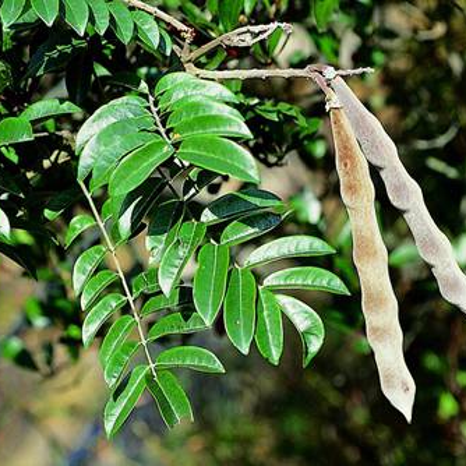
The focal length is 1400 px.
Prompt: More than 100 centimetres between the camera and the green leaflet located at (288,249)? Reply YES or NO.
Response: NO

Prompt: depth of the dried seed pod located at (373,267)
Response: 55 centimetres

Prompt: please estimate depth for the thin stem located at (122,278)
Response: 58 centimetres

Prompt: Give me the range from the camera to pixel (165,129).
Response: 55 centimetres

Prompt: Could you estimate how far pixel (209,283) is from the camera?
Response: 54 centimetres

